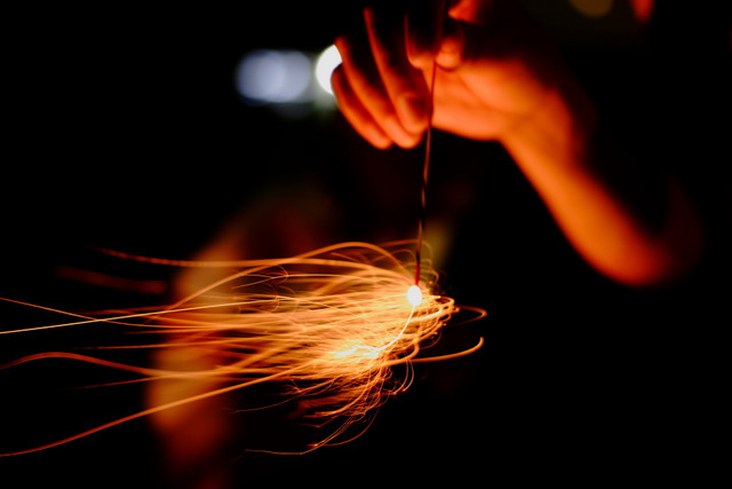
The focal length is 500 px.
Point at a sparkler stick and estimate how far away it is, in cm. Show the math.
Location: (426, 180)
Endpoints: (416, 283), (435, 63)
Apparent span = sqrt((435 - 416)**2 + (283 - 63)**2) = 221 px
Physical span ~ 11.5 cm
Depth = focal length * physical span / apparent span = 500 * 11.5 / 221 = 26.0 cm
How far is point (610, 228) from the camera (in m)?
0.357
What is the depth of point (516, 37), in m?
0.307
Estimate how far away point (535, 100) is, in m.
0.336
